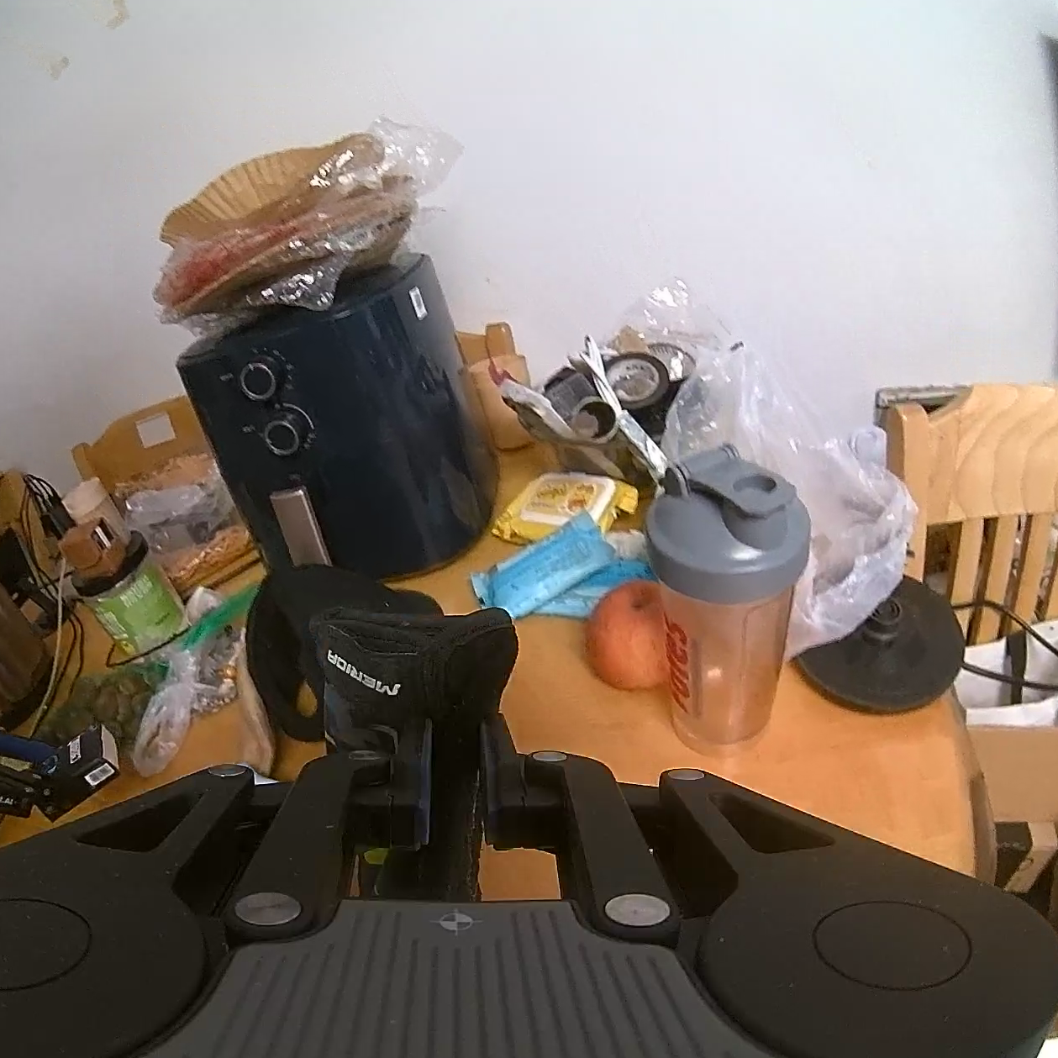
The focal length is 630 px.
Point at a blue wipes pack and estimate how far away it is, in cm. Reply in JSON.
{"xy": [521, 583], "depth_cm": 51.6}
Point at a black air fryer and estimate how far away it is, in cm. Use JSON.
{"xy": [344, 428], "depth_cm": 50.2}
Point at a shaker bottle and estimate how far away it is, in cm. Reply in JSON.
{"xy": [726, 530], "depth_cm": 27.5}
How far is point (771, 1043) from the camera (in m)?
0.038
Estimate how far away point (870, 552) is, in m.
0.339
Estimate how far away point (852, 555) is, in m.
0.353
